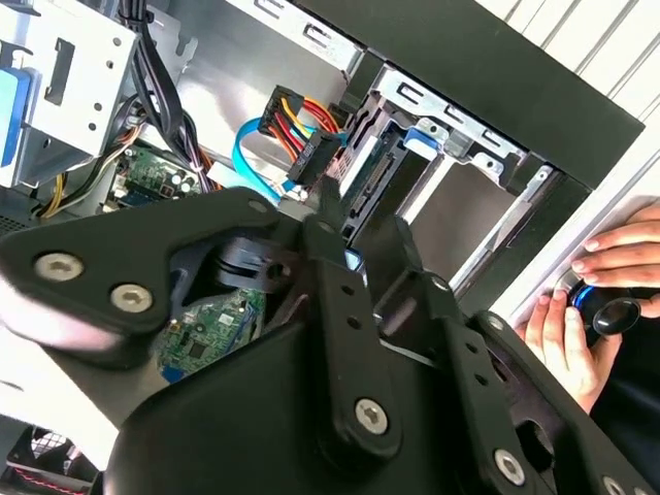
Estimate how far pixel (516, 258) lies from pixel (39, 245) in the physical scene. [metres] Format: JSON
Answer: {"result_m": 0.207}
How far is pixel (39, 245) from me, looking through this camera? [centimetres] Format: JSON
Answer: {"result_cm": 6.7}
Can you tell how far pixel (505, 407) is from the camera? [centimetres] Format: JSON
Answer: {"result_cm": 8.2}
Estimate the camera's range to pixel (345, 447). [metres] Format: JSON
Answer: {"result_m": 0.060}
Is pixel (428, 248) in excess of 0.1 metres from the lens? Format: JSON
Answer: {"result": true}
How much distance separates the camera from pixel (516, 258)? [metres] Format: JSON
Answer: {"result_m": 0.214}
